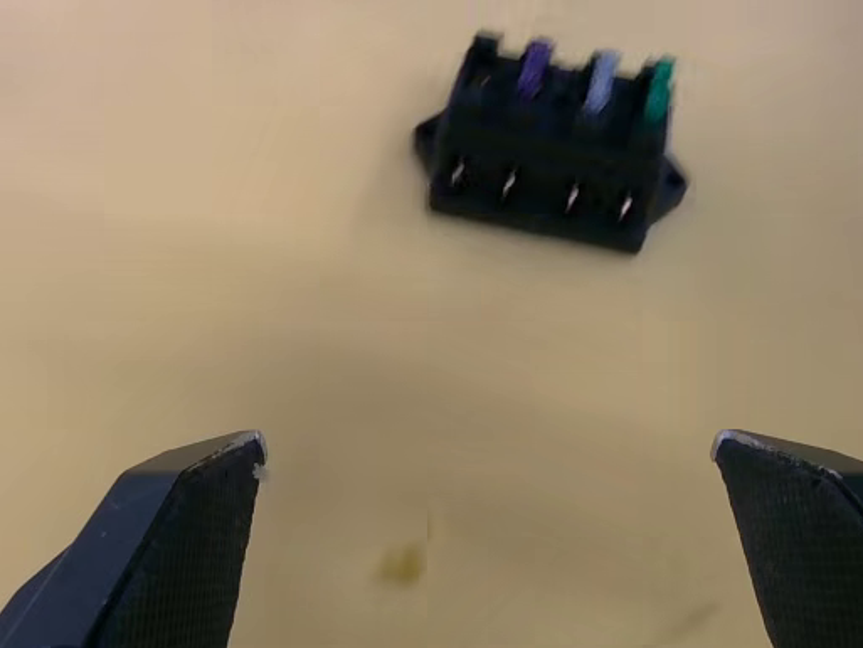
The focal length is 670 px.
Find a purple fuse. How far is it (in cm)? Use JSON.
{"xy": [537, 56], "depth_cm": 16.2}
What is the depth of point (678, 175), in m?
0.18
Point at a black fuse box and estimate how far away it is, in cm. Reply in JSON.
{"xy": [545, 148], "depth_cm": 16.3}
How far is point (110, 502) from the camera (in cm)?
7.0
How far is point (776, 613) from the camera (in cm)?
8.7
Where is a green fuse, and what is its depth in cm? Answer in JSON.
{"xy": [656, 106], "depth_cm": 16.0}
